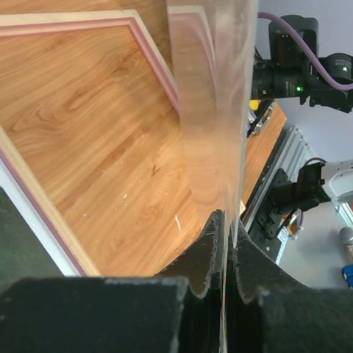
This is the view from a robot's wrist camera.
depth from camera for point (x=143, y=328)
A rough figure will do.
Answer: 32 millimetres.
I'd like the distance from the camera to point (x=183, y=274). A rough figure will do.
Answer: 78 millimetres.
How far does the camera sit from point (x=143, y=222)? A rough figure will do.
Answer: 512 millimetres.
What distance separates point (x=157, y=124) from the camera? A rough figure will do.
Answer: 589 millimetres.
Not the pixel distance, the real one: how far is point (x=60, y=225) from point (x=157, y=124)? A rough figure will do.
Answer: 253 millimetres.
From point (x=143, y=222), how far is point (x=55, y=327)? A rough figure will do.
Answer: 484 millimetres.
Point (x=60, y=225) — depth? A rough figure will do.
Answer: 427 millimetres.
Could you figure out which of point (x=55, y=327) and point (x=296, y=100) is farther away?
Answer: Point (x=296, y=100).
